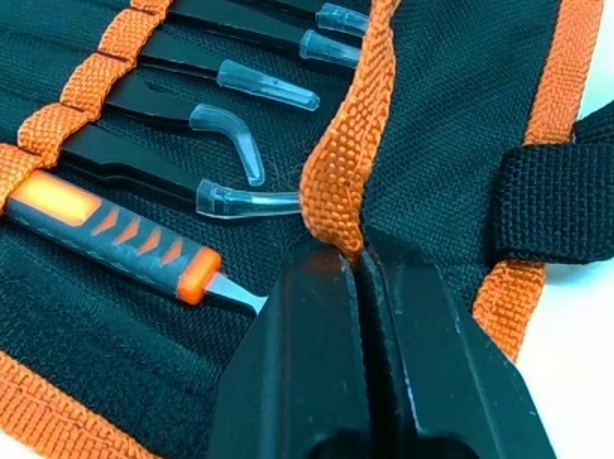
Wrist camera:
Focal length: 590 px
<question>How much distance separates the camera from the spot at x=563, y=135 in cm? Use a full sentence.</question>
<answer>Judging by eye, the spot at x=563, y=135 is 11.9 cm from the camera.</answer>
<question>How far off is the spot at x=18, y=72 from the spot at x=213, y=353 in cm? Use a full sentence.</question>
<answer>As the crow flies, the spot at x=213, y=353 to the spot at x=18, y=72 is 8.2 cm.</answer>
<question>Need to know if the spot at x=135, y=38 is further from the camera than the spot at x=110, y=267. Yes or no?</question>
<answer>Yes</answer>
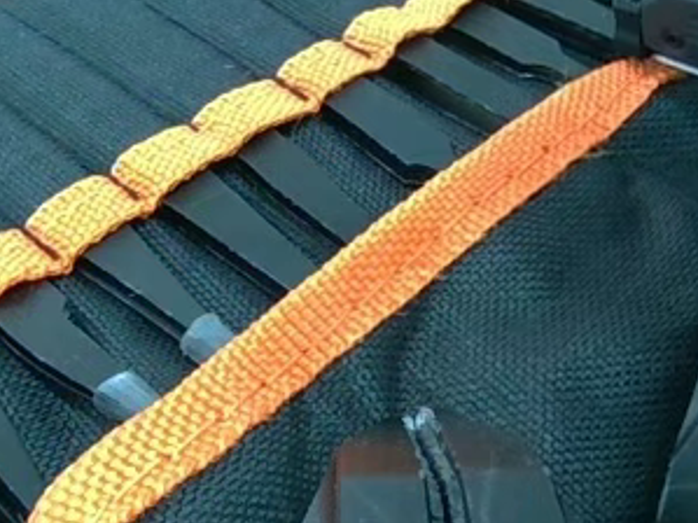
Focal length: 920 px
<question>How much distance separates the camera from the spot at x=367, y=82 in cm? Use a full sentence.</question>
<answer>Judging by eye, the spot at x=367, y=82 is 15.0 cm from the camera.</answer>
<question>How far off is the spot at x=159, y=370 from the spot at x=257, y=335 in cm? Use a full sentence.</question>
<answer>As the crow flies, the spot at x=257, y=335 to the spot at x=159, y=370 is 1.3 cm.</answer>
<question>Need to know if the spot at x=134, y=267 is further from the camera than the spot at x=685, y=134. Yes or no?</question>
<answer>No</answer>
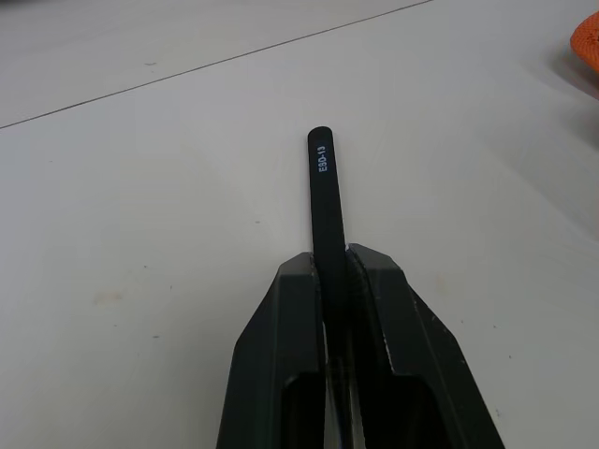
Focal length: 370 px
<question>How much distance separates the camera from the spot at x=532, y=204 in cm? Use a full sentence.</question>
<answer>Judging by eye, the spot at x=532, y=204 is 11.3 cm from the camera.</answer>
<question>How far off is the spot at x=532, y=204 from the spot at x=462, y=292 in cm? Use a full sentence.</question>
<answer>As the crow flies, the spot at x=462, y=292 to the spot at x=532, y=204 is 4.2 cm.</answer>
